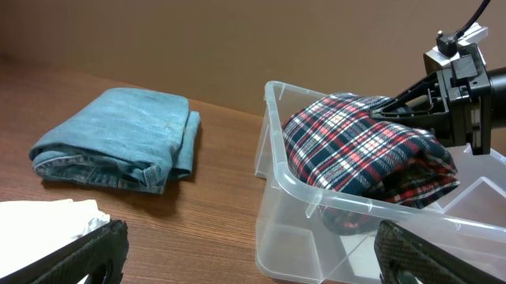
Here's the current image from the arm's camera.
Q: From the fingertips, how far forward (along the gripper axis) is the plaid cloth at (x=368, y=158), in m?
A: About 0.140 m.
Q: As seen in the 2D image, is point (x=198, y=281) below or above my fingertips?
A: Below.
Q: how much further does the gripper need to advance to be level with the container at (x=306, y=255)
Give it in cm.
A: About 10.5 cm.
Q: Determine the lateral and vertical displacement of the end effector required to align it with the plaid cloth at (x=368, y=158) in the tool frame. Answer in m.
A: 0.108 m to the right, 0.047 m down.
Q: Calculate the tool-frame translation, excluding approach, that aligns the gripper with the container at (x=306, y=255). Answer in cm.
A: 5.2 cm to the right, 13.6 cm down.
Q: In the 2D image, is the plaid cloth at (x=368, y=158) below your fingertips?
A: No.
